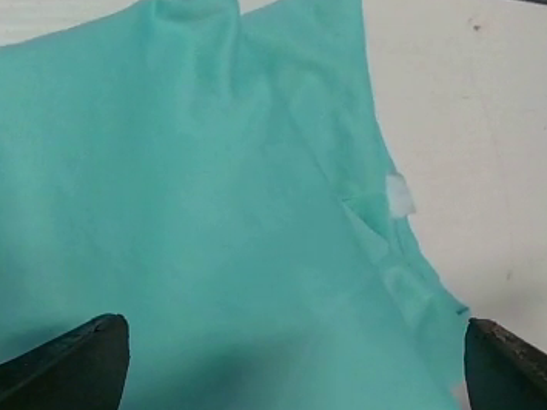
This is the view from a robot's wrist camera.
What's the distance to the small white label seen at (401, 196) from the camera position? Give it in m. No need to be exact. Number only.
0.32
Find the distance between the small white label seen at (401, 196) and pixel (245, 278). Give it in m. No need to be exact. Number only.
0.13
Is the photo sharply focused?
No, the photo is rather soft and lacks fine detail.
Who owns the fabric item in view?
The photo does not show who owns it, so that cannot be determined.
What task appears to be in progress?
The gripper appears to be positioned to handle a piece of teal fabric, perhaps to fold or straighten it.
